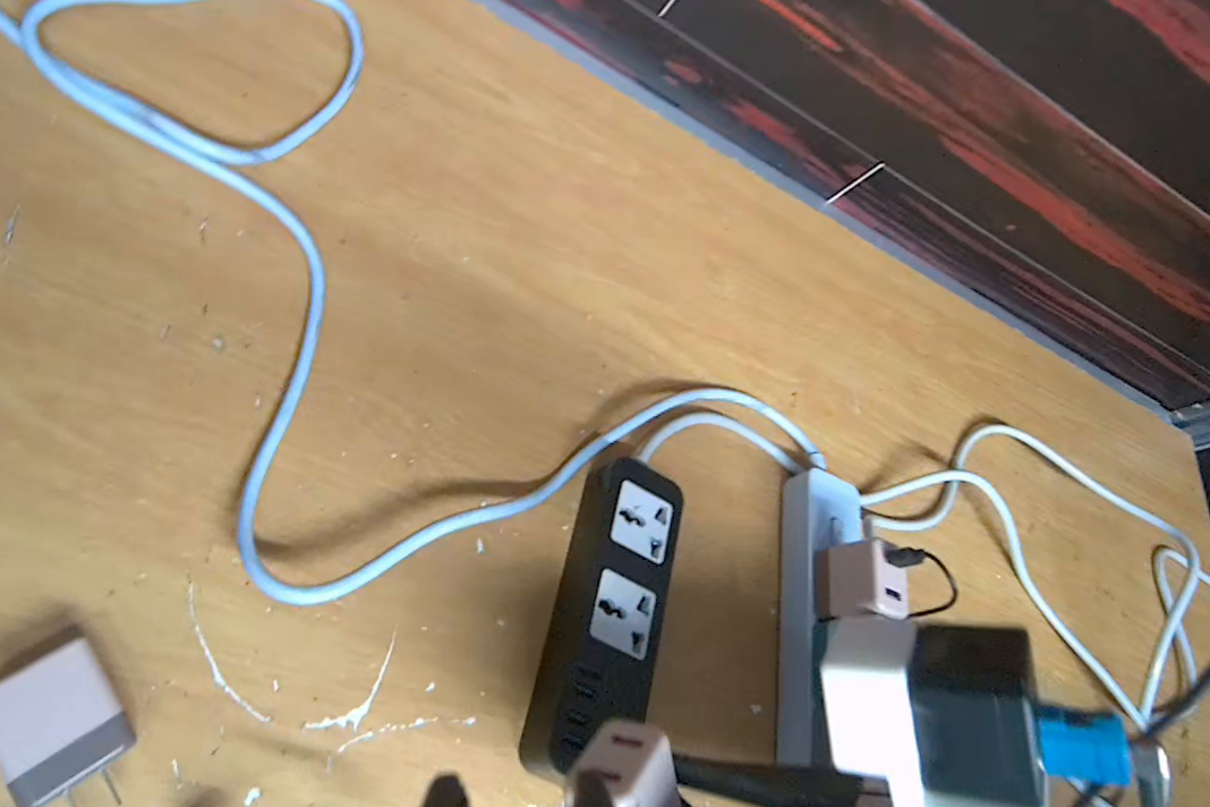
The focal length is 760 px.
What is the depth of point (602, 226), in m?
0.523
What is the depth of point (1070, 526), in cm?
63.8
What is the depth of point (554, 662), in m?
0.383
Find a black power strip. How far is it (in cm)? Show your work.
Pixel: (606, 617)
Edges: (554, 608), (660, 634)
Apparent size = √((660 − 554)² + (634 − 608)²) = 109 px
Physical size ≈ 5.6 cm
Depth = focal length × physical size / apparent size = 760 × 5.6 / 109 = 39.0 cm
